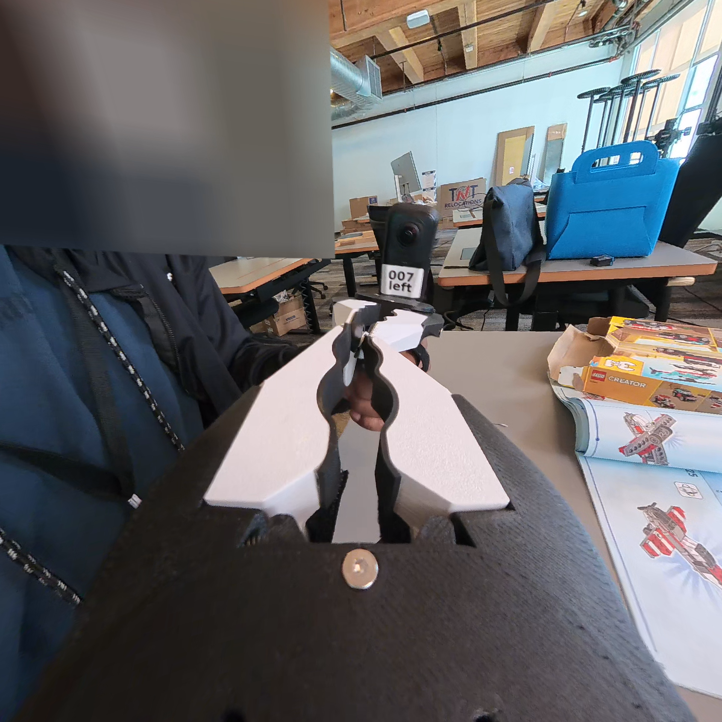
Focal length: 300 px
the open instruction booklet at x=644, y=508 camera range (m) = 0.285
the open instruction booklet at x=644, y=508 → the yellow Lego box at x=644, y=371 length (m) = 0.189
the point at x=547, y=399 / the blue bag at x=609, y=211 distance (m) = 0.871
depth diff the blue bag at x=609, y=211 - the yellow Lego box at x=644, y=371 (m) = 0.544
dist the point at x=180, y=295 to the point at x=264, y=487 (m) = 0.300
